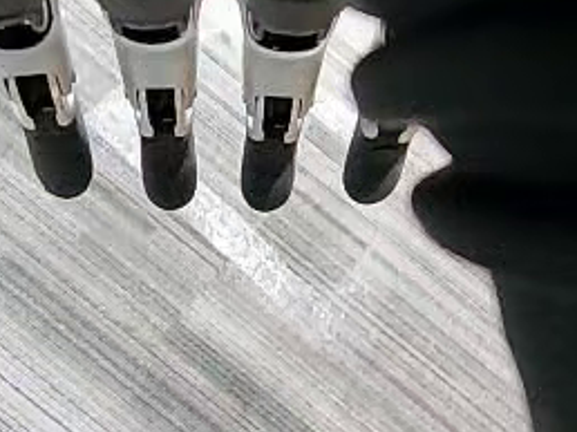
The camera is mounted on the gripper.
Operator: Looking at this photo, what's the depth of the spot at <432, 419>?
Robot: About 0.706 m.
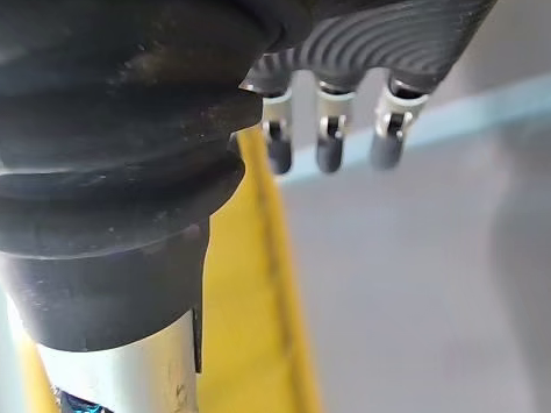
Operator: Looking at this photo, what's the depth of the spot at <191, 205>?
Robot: About 0.067 m.
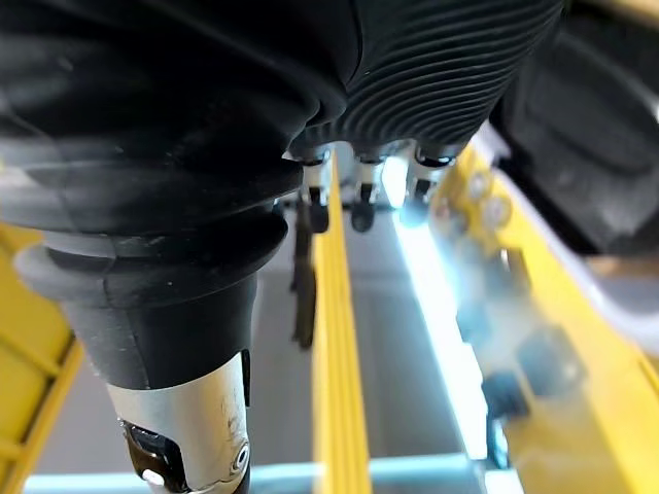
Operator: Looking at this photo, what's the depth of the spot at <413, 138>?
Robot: About 0.106 m.
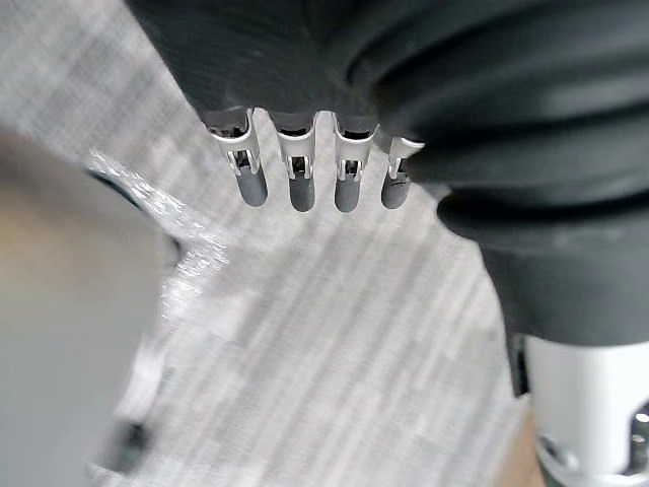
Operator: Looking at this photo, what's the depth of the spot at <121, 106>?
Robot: About 0.487 m.
